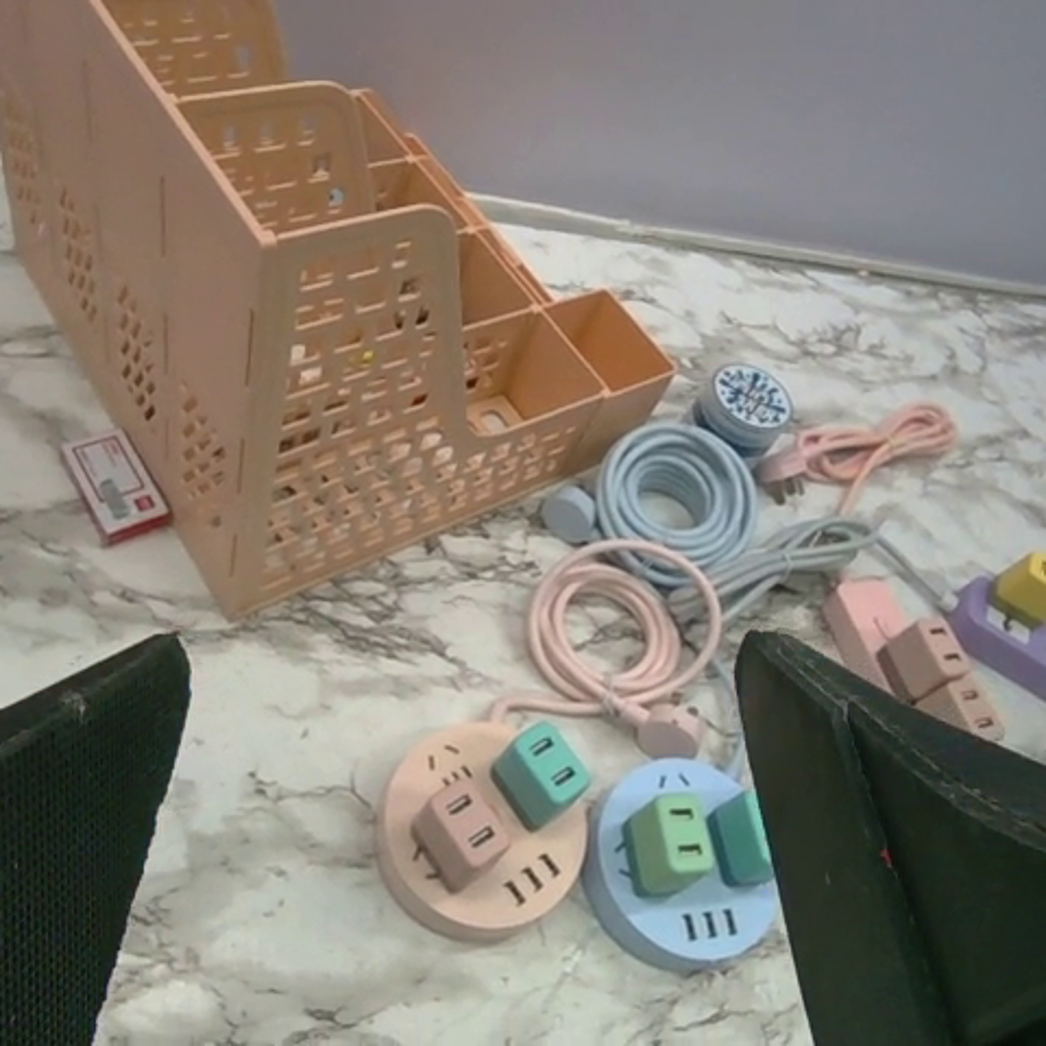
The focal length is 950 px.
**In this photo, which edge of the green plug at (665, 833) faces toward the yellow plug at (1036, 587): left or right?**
right

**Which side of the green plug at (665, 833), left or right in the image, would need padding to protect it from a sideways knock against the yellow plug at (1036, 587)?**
right

